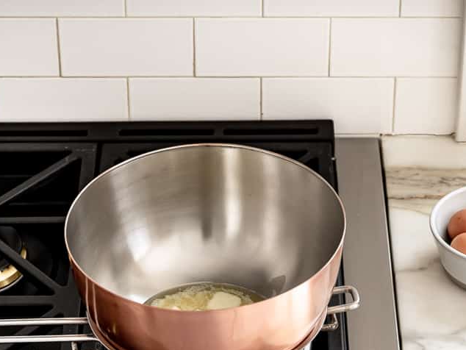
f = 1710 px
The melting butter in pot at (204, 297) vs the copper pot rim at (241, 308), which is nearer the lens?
The copper pot rim

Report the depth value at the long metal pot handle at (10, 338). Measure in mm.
Approx. 1642 millimetres

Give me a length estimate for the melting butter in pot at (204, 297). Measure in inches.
Approx. 5.0 inches

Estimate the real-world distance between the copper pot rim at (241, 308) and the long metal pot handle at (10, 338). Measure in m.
Approx. 0.231 metres

